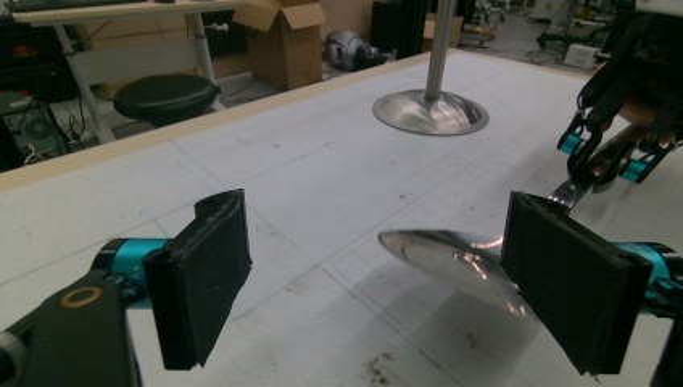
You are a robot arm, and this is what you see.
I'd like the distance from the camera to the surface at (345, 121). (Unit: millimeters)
433 millimeters
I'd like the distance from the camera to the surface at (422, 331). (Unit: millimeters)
199 millimeters
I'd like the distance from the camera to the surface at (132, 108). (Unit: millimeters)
1024 millimeters
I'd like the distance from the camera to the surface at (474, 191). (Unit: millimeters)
314 millimeters
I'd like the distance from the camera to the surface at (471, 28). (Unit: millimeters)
3662 millimeters
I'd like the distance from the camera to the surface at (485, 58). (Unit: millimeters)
689 millimeters
